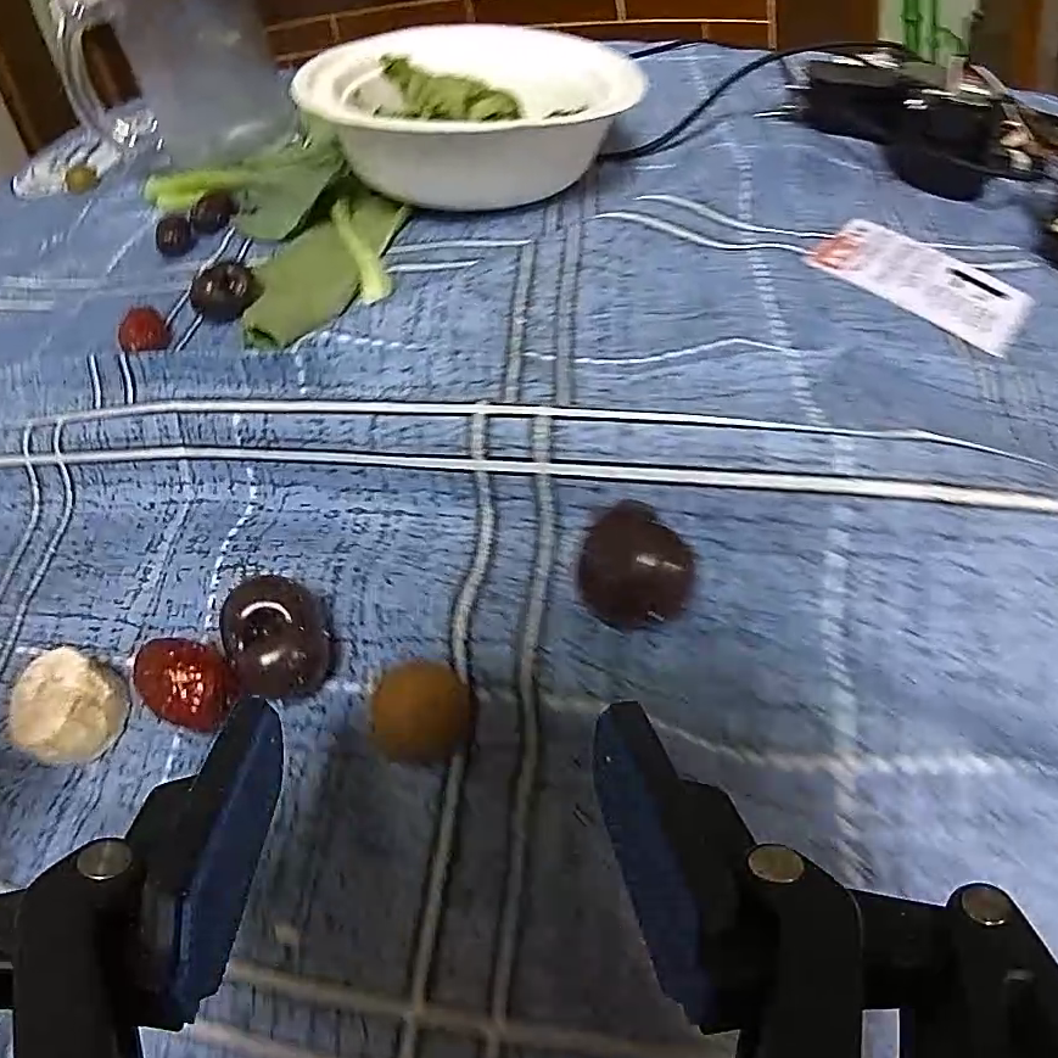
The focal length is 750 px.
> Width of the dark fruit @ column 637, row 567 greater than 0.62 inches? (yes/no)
Yes
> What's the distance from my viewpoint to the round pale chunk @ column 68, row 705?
6.4 inches
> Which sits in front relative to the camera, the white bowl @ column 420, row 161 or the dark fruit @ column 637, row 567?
The dark fruit
